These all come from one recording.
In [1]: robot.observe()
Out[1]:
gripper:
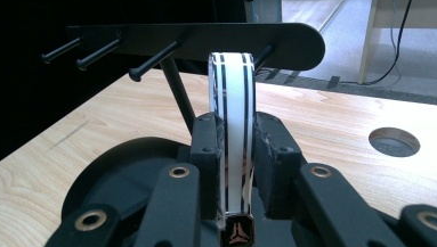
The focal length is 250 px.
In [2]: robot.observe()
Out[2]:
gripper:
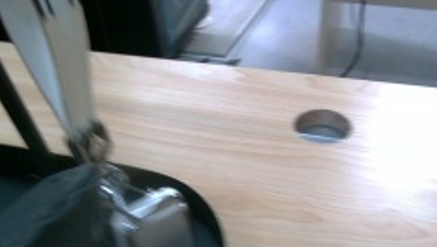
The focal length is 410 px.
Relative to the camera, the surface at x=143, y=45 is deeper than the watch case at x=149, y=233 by 140.2 cm.
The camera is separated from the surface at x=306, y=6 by 229.1 cm.
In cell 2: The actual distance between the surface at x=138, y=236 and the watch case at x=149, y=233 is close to 0.6 cm.
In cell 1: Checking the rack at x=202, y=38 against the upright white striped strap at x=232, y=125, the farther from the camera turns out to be the rack.
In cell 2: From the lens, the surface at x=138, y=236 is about 21.0 cm away.
